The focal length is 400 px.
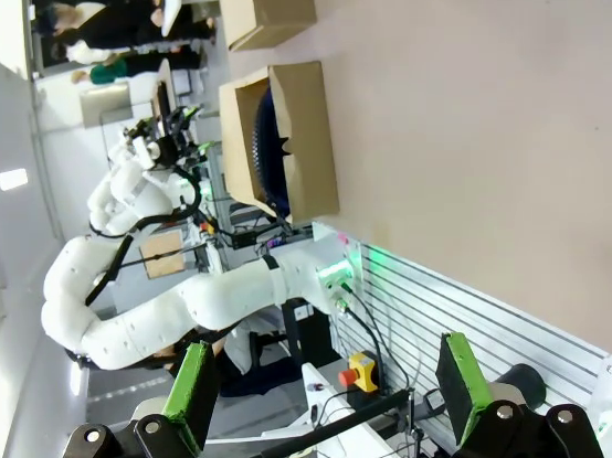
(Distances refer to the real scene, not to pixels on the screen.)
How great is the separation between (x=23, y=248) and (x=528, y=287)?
4.637m

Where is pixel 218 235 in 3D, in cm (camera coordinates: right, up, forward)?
(-59.6, -4.3, 269.1)

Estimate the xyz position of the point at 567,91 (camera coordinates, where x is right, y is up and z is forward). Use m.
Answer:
(0.199, 0.108, 0.250)

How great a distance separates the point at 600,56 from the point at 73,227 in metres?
6.553

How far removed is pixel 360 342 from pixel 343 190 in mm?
542

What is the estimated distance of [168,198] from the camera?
1.017 meters

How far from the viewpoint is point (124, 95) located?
5593 millimetres

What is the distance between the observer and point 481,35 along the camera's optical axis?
309mm

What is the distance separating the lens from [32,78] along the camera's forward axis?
16.196ft

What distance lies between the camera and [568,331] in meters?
0.296

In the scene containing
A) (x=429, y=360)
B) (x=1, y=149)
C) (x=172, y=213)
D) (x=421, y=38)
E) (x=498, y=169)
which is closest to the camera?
(x=498, y=169)

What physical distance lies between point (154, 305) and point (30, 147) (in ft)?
17.470

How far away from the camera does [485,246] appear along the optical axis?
37.6 cm

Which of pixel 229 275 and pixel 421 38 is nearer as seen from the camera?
pixel 421 38

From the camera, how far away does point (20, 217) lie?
3734mm

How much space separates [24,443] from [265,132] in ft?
10.350

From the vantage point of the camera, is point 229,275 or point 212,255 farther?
point 212,255

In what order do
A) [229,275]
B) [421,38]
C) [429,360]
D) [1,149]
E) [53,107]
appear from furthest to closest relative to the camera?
1. [53,107]
2. [1,149]
3. [229,275]
4. [429,360]
5. [421,38]

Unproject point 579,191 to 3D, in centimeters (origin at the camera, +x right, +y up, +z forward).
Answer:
(21.4, 3.2, 26.4)

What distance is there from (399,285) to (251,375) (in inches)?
103.17

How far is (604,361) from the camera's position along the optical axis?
1.238 ft

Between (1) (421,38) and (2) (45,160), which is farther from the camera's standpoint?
(2) (45,160)

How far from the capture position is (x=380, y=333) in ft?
2.999
